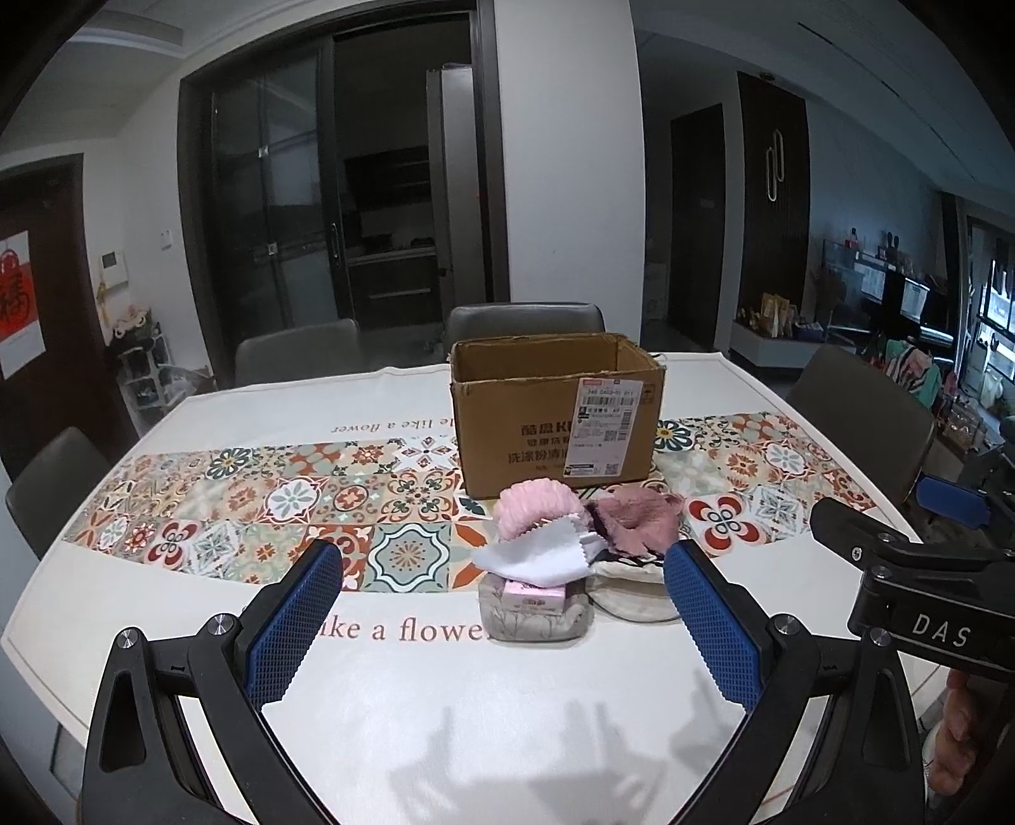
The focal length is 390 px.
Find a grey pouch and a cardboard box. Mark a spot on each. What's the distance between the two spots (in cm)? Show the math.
Grey pouch: at (505, 626), depth ≈ 28.9 cm
Cardboard box: at (523, 425), depth ≈ 40.9 cm
Offset across the image ≈ 16.5 cm
Depth offset = 40.9 - 28.9 = 12.0 cm
Total distance = √(offset across the image² + depth offset²) = √(16.5² + 12.0²) = 20.4 cm
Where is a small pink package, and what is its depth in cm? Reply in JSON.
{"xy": [519, 597], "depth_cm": 30.2}
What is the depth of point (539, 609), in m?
0.302
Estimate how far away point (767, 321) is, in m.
2.074
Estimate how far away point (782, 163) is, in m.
1.632
